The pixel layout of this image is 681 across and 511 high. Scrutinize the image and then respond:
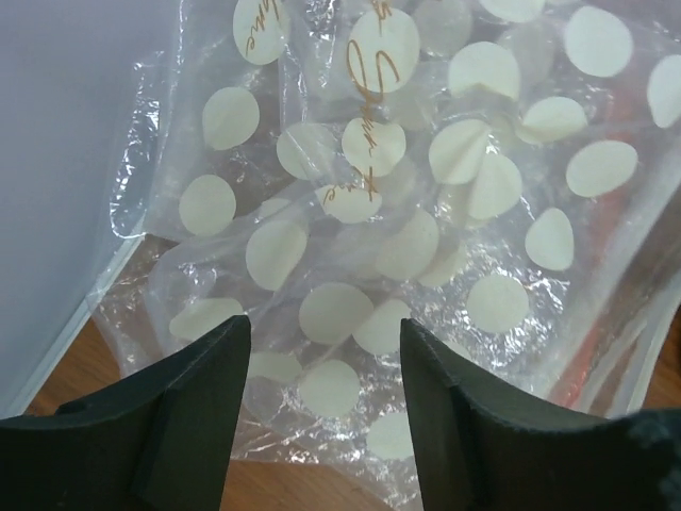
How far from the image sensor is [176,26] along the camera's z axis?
0.540ft

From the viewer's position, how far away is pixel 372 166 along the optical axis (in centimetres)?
20.2

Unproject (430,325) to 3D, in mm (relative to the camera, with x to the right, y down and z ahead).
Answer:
(42, 34, 212)

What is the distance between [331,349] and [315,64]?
135 mm

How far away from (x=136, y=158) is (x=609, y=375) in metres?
0.272

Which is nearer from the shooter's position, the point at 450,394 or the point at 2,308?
the point at 450,394

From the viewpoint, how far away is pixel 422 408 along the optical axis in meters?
0.102

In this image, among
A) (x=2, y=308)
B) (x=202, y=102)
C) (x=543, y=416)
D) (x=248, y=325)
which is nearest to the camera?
(x=543, y=416)

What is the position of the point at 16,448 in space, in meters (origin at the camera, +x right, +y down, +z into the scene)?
(-0.036, 0.021, 0.045)

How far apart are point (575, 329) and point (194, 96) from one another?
0.707 ft

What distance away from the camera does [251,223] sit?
0.206m

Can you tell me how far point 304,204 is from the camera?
0.204m

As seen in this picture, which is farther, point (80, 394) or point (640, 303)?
point (80, 394)

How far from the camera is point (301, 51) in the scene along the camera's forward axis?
0.188 meters

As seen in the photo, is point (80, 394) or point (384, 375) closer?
point (384, 375)

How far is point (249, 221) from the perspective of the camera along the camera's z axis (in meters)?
0.205

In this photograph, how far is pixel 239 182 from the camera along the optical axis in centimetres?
20.0

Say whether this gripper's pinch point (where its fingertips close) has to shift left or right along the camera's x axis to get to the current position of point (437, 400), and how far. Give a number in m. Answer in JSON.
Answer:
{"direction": "right", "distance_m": 0.028}

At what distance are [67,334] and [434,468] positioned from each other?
0.831ft

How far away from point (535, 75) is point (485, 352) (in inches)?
5.48

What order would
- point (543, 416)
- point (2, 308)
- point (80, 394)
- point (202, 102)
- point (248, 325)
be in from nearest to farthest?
point (543, 416) → point (248, 325) → point (202, 102) → point (2, 308) → point (80, 394)

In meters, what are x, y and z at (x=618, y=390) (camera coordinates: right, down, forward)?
(0.152, 0.074, 0.230)

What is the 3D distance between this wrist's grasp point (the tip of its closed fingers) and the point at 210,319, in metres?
0.083

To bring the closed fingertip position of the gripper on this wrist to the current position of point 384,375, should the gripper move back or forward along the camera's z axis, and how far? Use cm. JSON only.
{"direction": "forward", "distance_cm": 5.0}

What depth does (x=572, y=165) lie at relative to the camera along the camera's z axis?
20.3 cm

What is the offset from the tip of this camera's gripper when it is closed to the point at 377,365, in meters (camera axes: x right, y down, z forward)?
(0.022, 0.027, 0.050)

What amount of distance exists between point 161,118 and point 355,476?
201mm
